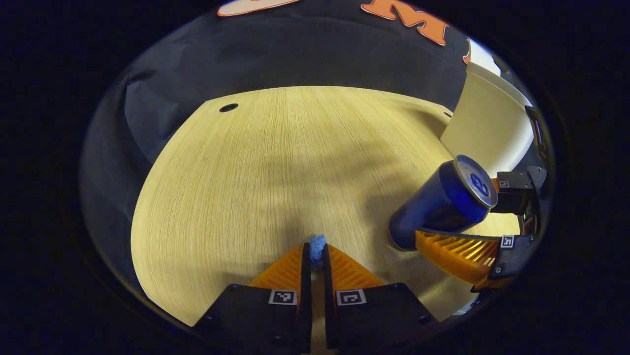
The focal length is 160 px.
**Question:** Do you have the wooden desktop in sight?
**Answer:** Yep.

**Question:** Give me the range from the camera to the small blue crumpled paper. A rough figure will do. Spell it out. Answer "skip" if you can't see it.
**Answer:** One hundred thirty-three millimetres.

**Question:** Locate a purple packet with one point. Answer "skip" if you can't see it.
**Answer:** skip

